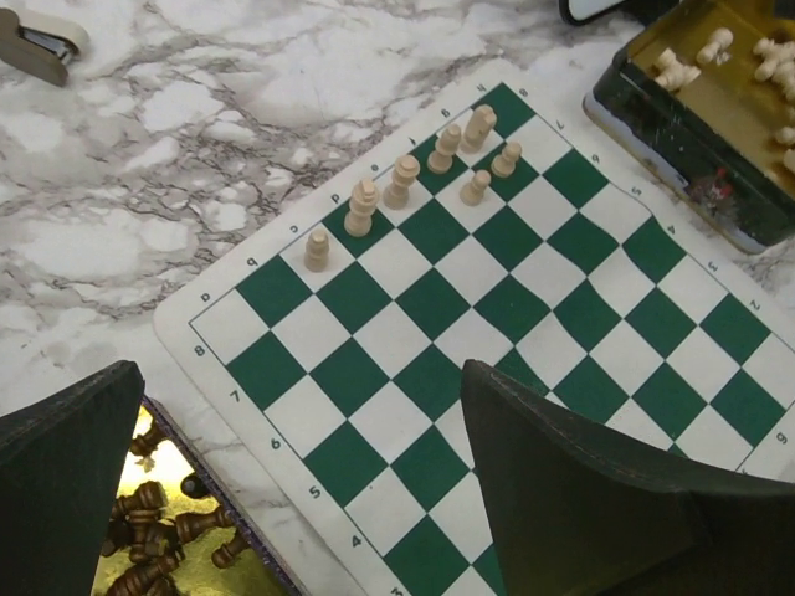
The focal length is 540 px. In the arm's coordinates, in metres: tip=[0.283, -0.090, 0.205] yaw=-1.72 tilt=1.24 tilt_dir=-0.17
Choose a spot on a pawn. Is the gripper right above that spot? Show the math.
Pawn: pixel (472, 193)
Going straight down, the gripper lands at: (292, 447)
Error right in the image ≈ 0.121 m
Error up in the image ≈ 0.168 m
Image right, in the arm's axes = (cos(yaw), sin(yaw)) = (cos(-1.72), sin(-1.72)) = (-0.149, -0.989)
Image up, in the arm's axes = (-sin(yaw), cos(yaw)) = (0.989, -0.149)
Move = error right × image right + error up × image up = 0.121 × (-0.149, -0.989) + 0.168 × (0.989, -0.149) = (0.148, -0.145) m
Goal = tip + move = (0.283, -0.090) + (0.148, -0.145) = (0.431, -0.235) m
Distance to move = √(0.148² + (-0.145)²) = 0.207 m
Lined up (within 0.02 m)? 0.207 ≥ 0.02, so no
